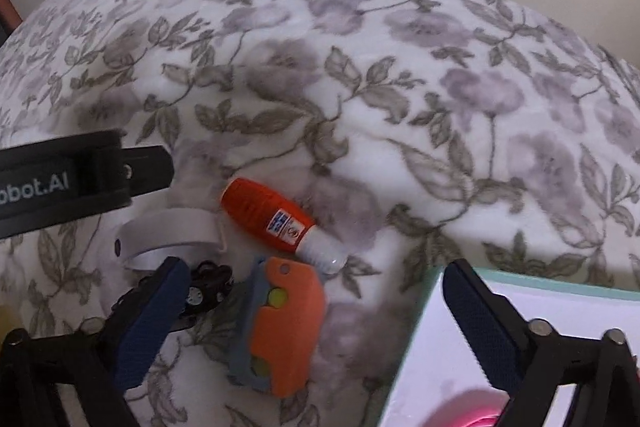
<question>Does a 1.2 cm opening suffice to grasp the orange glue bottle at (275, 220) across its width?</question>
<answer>nope</answer>
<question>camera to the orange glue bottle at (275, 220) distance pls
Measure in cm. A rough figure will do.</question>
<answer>Close to 16 cm.</answer>
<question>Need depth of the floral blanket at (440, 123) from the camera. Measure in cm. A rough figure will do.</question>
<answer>About 20 cm.</answer>
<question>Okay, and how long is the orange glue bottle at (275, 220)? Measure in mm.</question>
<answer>around 76 mm</answer>
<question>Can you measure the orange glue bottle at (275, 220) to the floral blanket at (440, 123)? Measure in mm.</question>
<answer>roughly 126 mm</answer>
